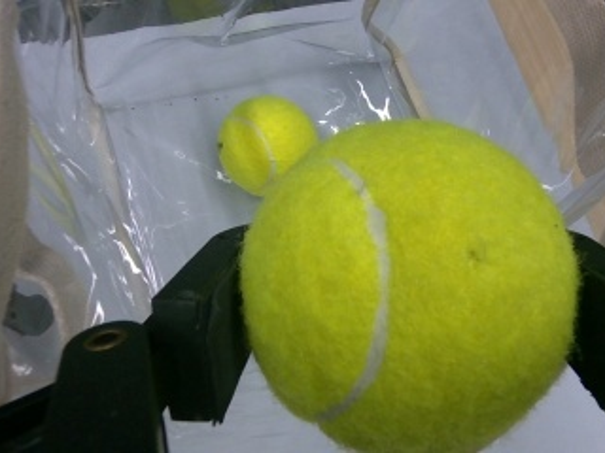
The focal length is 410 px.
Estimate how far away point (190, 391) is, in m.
0.070
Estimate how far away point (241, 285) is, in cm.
8.0
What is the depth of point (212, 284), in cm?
7.2
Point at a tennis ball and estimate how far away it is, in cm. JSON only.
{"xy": [409, 263], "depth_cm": 6.4}
